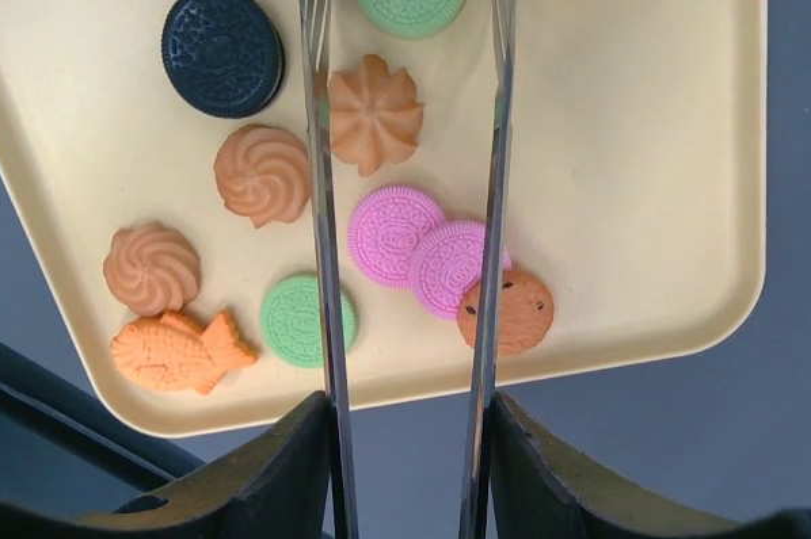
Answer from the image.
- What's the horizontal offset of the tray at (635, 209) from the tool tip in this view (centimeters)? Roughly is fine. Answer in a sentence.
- Laterally, the tray at (635, 209) lies away from the gripper tips by 9 cm to the right.
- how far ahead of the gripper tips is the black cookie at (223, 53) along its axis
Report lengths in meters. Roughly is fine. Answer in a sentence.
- Depth-wise, along the approach, the black cookie at (223, 53) lies in front of the fingers by 0.13 m.
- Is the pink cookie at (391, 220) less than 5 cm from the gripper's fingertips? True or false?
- false
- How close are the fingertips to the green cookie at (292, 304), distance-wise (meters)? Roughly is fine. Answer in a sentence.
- The green cookie at (292, 304) is located 0.11 m from the end effector's fingertips.
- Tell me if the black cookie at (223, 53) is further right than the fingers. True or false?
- false
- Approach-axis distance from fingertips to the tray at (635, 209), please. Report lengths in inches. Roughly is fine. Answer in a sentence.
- In the pointing direction, the distance still to close between the jaws and the tray at (635, 209) is 4 in.
